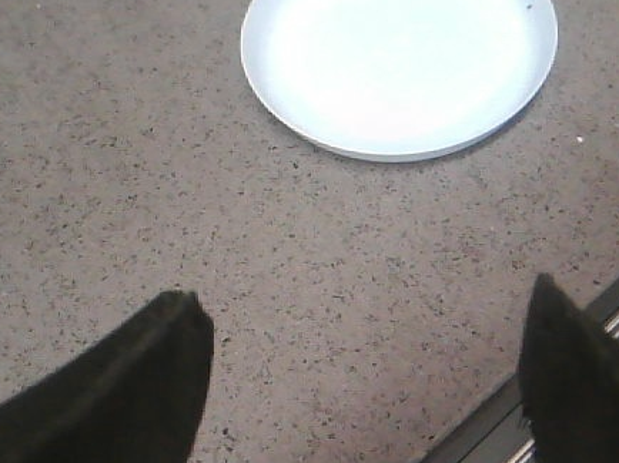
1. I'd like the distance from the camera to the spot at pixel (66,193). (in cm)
39.7 cm.
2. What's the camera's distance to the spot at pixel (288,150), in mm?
390 mm.
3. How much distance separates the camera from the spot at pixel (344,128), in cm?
38.4 cm.
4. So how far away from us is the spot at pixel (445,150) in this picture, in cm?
36.5 cm.
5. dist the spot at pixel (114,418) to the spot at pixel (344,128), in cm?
30.8 cm.
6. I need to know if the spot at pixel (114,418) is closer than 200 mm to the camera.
Yes.
